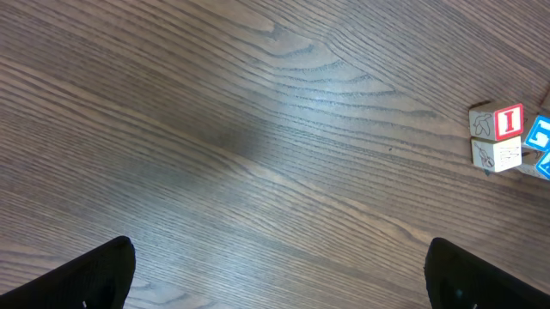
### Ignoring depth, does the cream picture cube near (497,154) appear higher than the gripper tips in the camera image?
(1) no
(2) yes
(2)

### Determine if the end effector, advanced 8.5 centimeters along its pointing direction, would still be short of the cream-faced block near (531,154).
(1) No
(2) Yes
(2)

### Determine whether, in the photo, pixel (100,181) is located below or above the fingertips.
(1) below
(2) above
(2)

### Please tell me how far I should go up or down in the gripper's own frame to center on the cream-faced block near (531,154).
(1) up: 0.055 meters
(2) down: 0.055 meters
(2)

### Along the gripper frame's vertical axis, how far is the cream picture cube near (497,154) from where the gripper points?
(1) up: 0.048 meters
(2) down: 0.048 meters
(2)

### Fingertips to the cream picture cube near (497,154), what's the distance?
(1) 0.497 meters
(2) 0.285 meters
(2)

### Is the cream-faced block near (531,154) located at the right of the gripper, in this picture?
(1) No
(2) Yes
(2)

